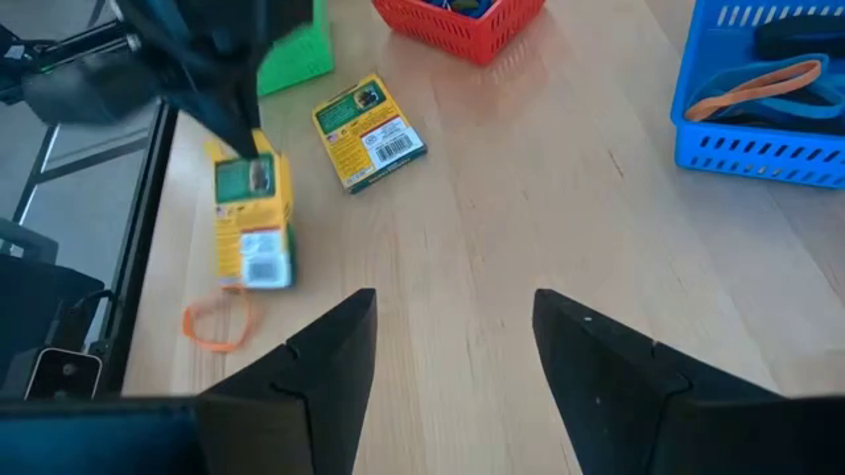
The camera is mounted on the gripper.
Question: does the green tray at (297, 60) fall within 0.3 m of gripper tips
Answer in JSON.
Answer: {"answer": false}

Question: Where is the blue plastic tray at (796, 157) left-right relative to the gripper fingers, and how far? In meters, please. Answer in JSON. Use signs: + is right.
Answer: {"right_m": 0.192}

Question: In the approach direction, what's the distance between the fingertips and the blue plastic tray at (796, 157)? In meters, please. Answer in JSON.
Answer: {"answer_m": 0.134}

